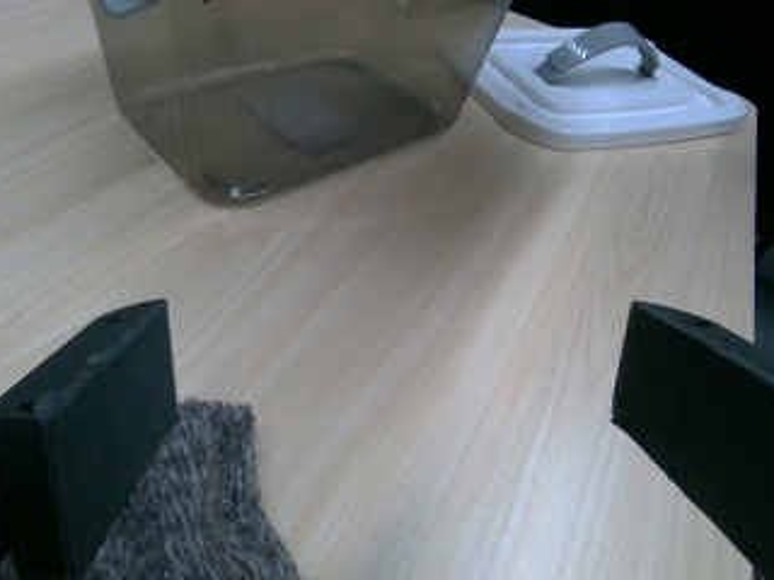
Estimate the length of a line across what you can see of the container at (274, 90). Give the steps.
True span ≈ 20.6 cm
Edges: (119, 101), (463, 101)
Span in the image = 463 - 119 = 344 px
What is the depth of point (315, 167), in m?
0.286
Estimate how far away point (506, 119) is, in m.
0.375
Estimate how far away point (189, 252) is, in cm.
24.6
